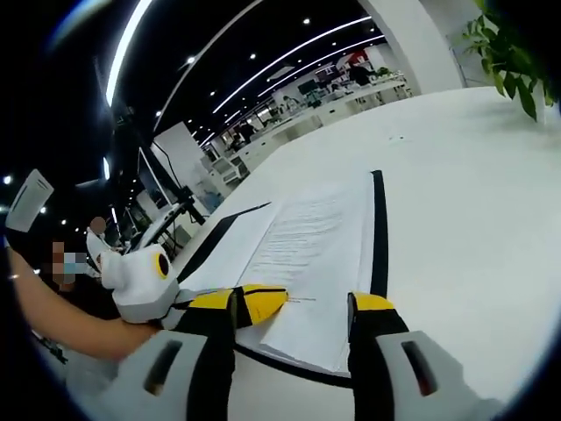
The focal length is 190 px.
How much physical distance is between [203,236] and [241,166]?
2.83 meters

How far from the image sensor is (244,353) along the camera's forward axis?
0.521ft

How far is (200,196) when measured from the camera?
3929 mm

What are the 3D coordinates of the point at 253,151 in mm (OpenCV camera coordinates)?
(-524, -966, 2703)

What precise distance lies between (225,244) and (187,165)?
4.32 metres

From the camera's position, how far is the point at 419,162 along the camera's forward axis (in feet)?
0.82

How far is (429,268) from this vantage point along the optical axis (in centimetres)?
12.8

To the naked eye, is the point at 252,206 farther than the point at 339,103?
No

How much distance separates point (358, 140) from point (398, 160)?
0.23 m

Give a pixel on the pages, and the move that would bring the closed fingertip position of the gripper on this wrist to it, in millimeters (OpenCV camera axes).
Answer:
(316, 237), offset (35, -31, 120)

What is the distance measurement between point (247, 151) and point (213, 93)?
276.3 cm

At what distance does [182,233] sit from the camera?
5.717 ft

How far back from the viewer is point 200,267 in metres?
0.38

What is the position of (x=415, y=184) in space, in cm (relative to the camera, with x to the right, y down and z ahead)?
(18.6, -4.3, 22.0)

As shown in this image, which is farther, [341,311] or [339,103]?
[339,103]

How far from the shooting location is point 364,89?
2391 mm

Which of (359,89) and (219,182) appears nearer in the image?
(359,89)

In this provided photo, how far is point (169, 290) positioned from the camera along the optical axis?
0.14 m
